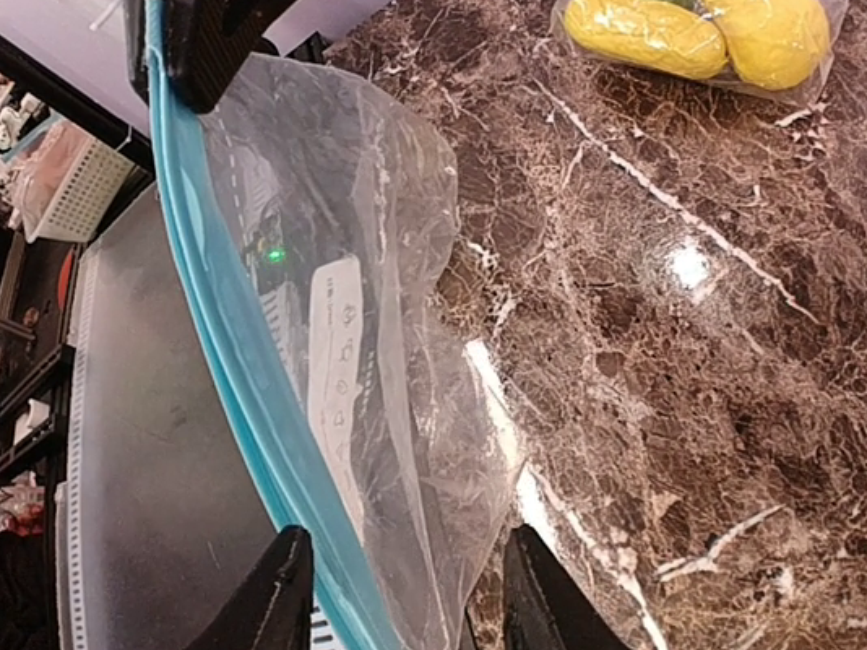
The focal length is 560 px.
The gripper needs to line up with the food at (629,28); what side-to-side move does that take?

Approximately 14.1 cm to the right.

State whether the bag at (734,7) appears left or right of the gripper.

Right.

Along the gripper's pointing direction, how far is the fingertip plane from the bag at (734,7)?

Looks like 24.5 cm.

